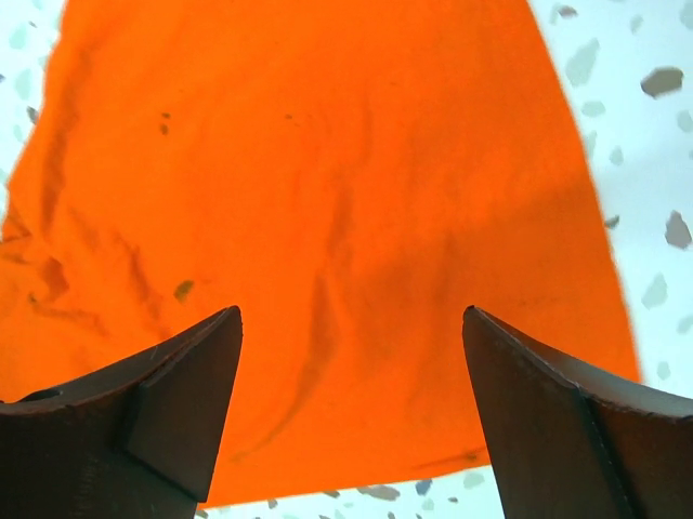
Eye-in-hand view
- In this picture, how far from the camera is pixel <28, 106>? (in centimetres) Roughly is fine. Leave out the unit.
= 32
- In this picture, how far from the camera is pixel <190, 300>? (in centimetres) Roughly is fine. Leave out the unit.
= 32
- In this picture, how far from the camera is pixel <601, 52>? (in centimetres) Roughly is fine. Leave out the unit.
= 22
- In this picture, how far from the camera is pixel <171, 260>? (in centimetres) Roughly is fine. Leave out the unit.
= 31
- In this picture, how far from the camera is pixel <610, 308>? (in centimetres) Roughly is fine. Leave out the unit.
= 24
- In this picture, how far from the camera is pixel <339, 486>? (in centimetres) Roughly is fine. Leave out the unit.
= 31
